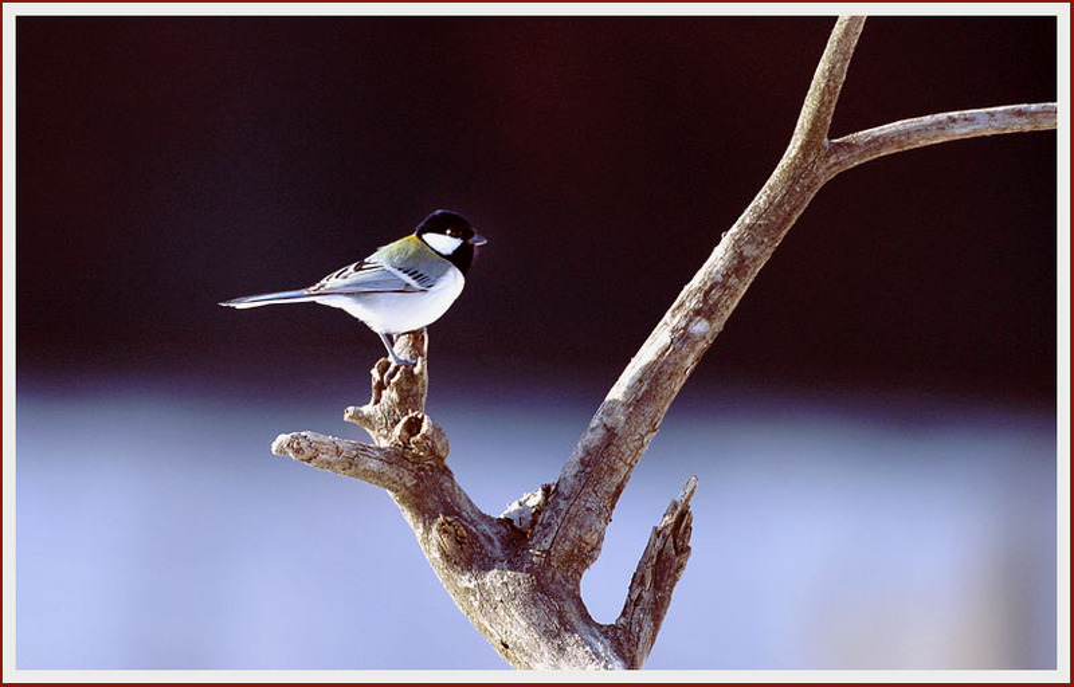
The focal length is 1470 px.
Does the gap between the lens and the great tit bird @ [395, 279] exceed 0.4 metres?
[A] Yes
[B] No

A

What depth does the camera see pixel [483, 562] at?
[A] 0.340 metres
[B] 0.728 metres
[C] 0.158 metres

B

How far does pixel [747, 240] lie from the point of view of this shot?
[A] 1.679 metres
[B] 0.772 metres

B

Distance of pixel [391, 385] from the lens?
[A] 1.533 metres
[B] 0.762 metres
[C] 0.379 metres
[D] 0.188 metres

B

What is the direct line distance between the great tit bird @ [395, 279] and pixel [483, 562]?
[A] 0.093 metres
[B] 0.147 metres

B

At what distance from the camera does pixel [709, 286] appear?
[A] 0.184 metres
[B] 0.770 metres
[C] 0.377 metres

B

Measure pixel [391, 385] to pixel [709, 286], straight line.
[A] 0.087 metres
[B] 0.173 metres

B

